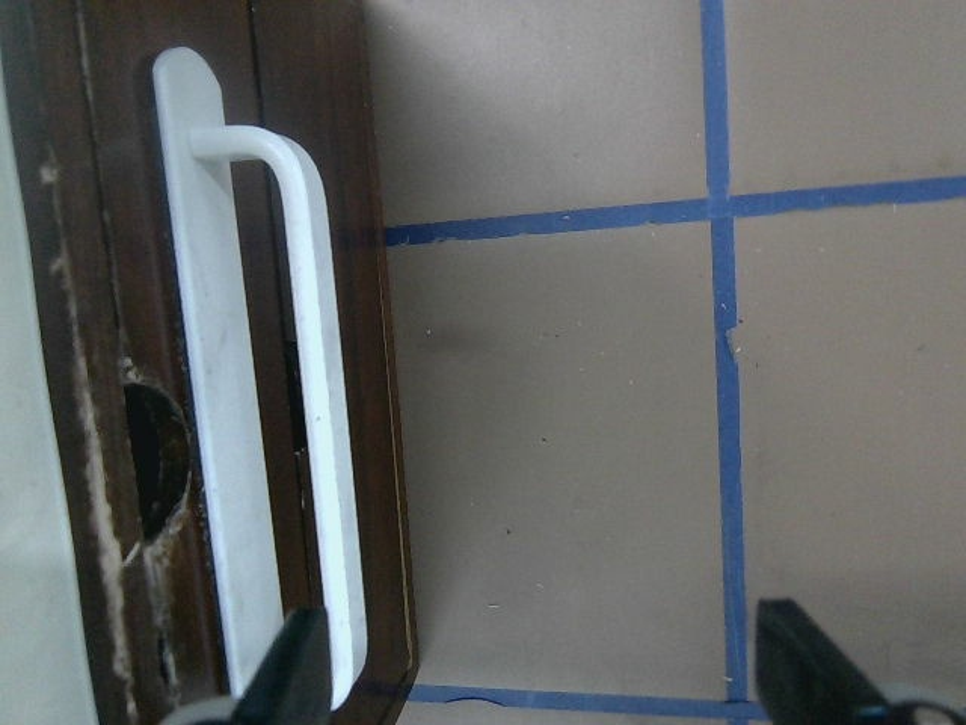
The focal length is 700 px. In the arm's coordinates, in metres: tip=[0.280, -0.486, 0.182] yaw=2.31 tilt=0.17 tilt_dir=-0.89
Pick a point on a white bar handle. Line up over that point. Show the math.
White bar handle: pixel (199, 147)
Where the gripper would land: (578, 446)
Offset right in the picture ≈ -0.085 m
Offset up in the picture ≈ 0.113 m
Picture right, in the arm's axes = (cos(yaw), sin(yaw)) = (cos(2.31), sin(2.31)) = (-0.674, 0.739)
Picture up, in the arm's axes = (-sin(yaw), cos(yaw)) = (-0.739, -0.674)
Move = offset right × picture right + offset up × picture up = -0.085 × (-0.674, 0.739) + 0.113 × (-0.739, -0.674) = (-0.026, -0.139) m
Goal = tip + move = (0.280, -0.486) + (-0.026, -0.139) = (0.254, -0.625) m
Length of the move = √((-0.026)² + (-0.139)²) = 0.141 m
Lined up before moving (within 0.02 m)? 0.141 ≥ 0.02, so no
